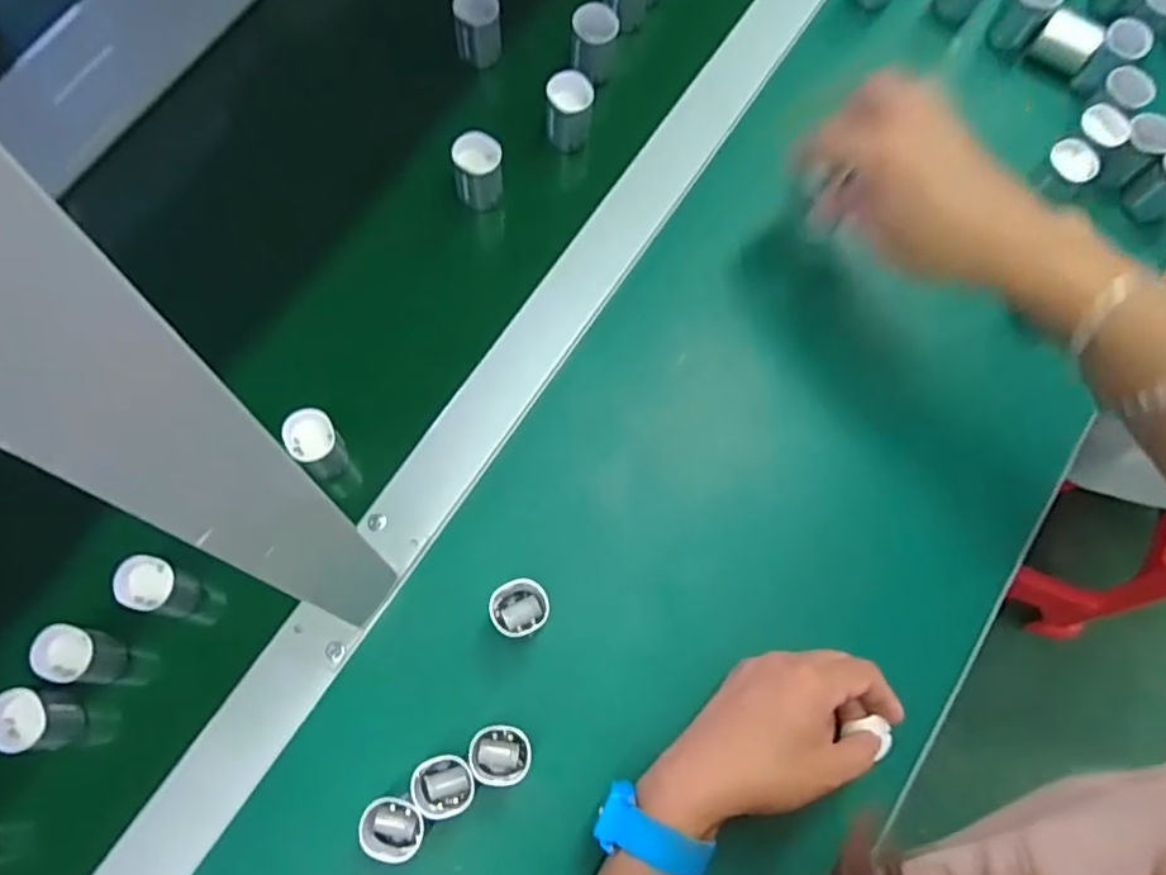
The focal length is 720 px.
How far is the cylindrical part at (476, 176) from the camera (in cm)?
46.6
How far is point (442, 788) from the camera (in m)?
0.355
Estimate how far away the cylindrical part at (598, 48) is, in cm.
49.2
